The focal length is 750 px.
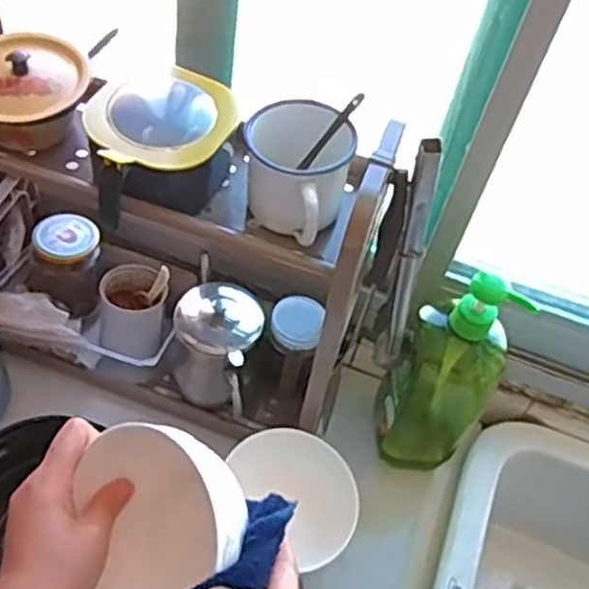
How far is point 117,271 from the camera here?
0.849m

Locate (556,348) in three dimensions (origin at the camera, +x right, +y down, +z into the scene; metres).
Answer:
(0.268, 0.055, 0.805)

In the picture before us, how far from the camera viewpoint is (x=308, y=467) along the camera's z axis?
69.8cm

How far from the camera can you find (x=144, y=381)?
0.839 m

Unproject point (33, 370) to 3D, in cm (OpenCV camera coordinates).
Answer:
(-29.2, 8.4, 81.0)

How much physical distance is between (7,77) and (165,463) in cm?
34.4

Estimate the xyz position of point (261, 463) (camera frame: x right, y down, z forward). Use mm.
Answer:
(-33, 156, 698)

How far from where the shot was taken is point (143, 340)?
0.859 meters

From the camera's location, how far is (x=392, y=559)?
795 millimetres

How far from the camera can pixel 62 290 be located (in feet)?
2.707

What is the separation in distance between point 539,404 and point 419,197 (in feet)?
1.287

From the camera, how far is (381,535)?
81.1 cm

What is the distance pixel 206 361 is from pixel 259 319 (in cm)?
7.2

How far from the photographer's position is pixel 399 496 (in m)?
0.849

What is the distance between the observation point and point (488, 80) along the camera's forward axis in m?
0.603

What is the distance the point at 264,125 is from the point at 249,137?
0.051 feet
